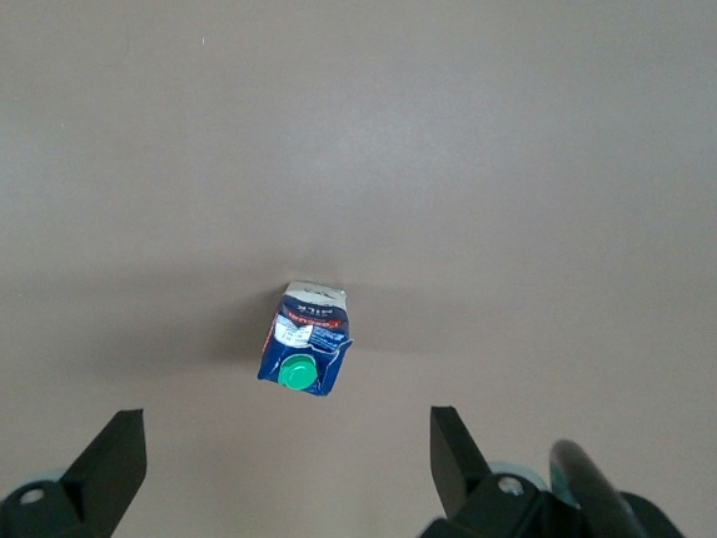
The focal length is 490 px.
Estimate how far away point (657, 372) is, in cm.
64.2
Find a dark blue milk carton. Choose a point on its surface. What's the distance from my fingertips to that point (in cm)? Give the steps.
Where the fingertips would meet: pixel (287, 415), depth ≈ 16.4 cm
Dark blue milk carton: pixel (309, 340), depth ≈ 42.4 cm
Ahead = object depth - fingertip depth = 42.4 - 16.4 = 26.0 cm
Right of the fingertips ≈ 0.2 cm
Down from the fingertips ≈ 2.9 cm
Straight-line distance = sqrt(ahead^2 + right^2 + down^2) = sqrt(26.0^2 + 0.2^2 + 2.9^2) = 26.2 cm
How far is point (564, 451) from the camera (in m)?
0.200
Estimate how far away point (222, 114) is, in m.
0.598
